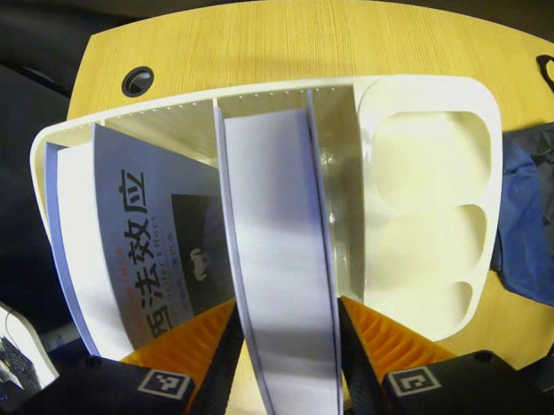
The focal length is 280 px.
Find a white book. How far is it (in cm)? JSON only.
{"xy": [268, 141], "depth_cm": 10.7}
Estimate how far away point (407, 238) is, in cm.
16.0
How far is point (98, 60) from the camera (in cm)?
34.8
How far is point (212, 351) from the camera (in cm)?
8.8
